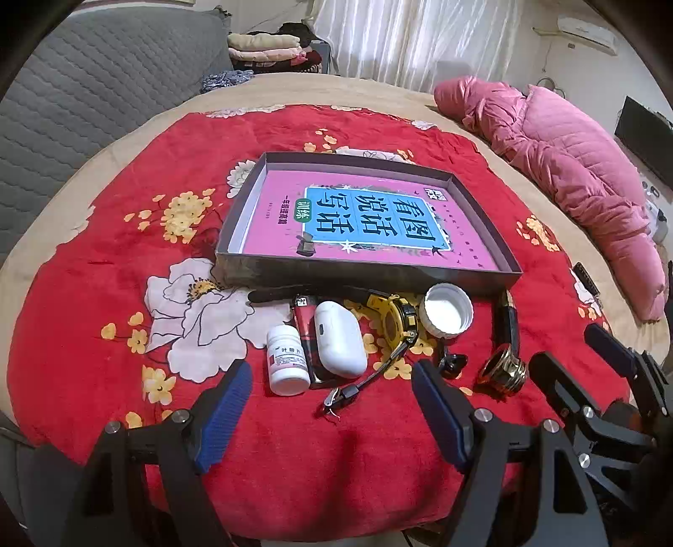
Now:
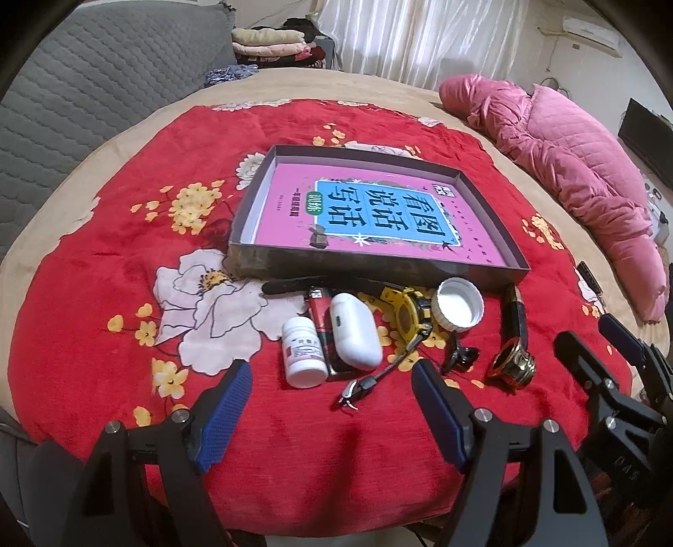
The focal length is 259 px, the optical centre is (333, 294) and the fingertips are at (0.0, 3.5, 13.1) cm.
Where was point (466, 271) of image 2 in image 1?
[455, 276]
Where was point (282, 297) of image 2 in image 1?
[269, 305]
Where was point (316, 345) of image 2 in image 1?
[299, 353]
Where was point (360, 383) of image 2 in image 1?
[342, 392]
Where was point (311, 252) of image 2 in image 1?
[298, 260]
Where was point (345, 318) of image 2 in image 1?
[328, 326]
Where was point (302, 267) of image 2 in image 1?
[289, 275]
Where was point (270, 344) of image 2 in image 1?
[255, 352]
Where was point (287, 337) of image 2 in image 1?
[271, 345]
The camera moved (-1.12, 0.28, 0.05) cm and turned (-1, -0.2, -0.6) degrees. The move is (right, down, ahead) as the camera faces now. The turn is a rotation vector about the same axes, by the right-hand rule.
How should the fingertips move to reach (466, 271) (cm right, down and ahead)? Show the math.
In image 1: (455, 276)
Lens distortion: too large to triangulate
Depth by eye ≈ 21.8 cm
Right of the camera ≈ 12.4 cm
Down from the camera ≈ -2.1 cm
From the fingertips = (right, down, depth) - fingertips = (12.4, -2.1, 21.8) - (0.0, 3.5, 13.1) = (12.4, -5.6, 8.7) cm
Is that point where the fingertips would close? no
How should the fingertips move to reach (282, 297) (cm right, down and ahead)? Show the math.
In image 1: (269, 305)
Lens distortion: too large to triangulate
Depth by eye ≈ 21.5 cm
Right of the camera = (x - centre x) * depth / focal length = (282 - 333) * 21.5 / 259 = -4.2 cm
Down from the camera = (y - centre y) * depth / focal length = (297 - 294) * 21.5 / 259 = 0.2 cm
From the fingertips = (right, down, depth) - fingertips = (-4.2, 0.2, 21.5) - (0.0, 3.5, 13.1) = (-4.2, -3.3, 8.4) cm
Is that point where the fingertips would close? no
